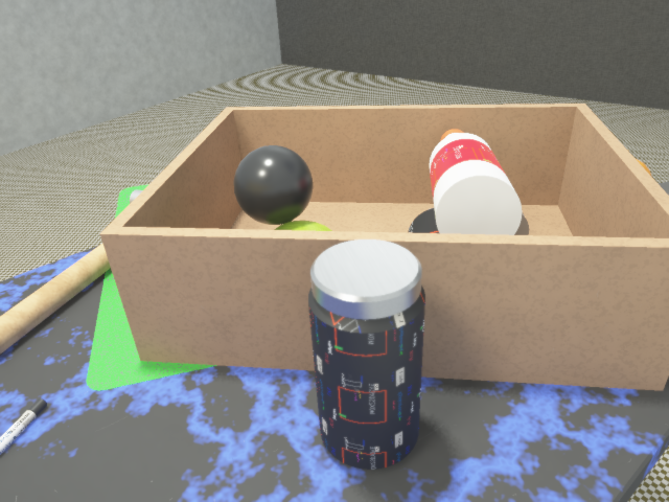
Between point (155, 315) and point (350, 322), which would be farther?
point (155, 315)

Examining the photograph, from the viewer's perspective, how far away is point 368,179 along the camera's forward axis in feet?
2.11

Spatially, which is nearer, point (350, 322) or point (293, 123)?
point (350, 322)

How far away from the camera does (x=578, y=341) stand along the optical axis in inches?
14.66

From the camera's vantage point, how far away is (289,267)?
0.37 metres

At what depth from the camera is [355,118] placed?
1.986 ft

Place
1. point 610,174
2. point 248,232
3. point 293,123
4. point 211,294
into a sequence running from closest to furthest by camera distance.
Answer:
point 248,232 < point 211,294 < point 610,174 < point 293,123

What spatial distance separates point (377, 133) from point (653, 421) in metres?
0.39

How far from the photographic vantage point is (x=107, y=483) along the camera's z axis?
1.126 ft

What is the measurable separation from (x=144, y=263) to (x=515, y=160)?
423mm

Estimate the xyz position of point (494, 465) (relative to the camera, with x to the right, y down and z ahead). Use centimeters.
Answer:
(10.2, 13.7, 34.0)

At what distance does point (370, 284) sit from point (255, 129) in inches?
15.70

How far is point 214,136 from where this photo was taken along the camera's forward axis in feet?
1.85

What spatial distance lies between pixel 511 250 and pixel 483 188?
0.180 feet

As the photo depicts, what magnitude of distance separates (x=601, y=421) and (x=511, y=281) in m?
0.12

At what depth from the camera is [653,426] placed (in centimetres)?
36.0

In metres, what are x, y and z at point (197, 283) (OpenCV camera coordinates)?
(-0.100, 0.024, 0.389)

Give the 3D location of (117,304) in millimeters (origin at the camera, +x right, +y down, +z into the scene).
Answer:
(-206, 51, 508)

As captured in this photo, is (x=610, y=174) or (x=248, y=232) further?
(x=610, y=174)

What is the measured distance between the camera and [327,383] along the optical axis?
1.022 feet

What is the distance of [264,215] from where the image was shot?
43.4cm

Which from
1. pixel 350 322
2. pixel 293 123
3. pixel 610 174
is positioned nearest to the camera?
pixel 350 322

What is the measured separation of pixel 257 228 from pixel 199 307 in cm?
22.6
